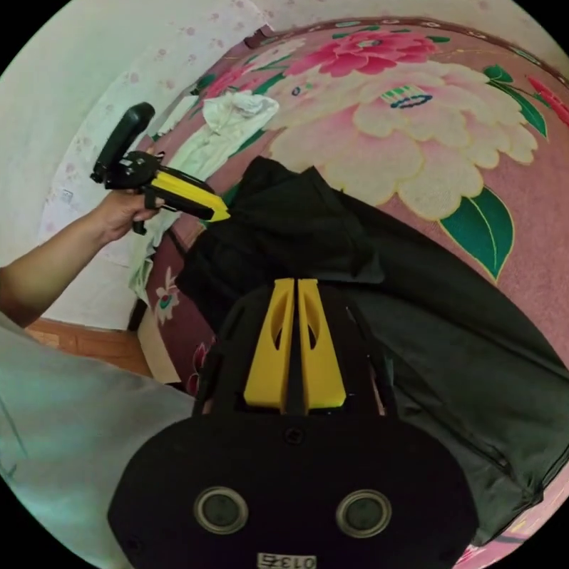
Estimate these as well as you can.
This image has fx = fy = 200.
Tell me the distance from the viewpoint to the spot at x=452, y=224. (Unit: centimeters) 22.9
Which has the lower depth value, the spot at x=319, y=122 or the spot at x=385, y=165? spot at x=385, y=165
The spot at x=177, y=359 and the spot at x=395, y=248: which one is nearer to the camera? spot at x=395, y=248
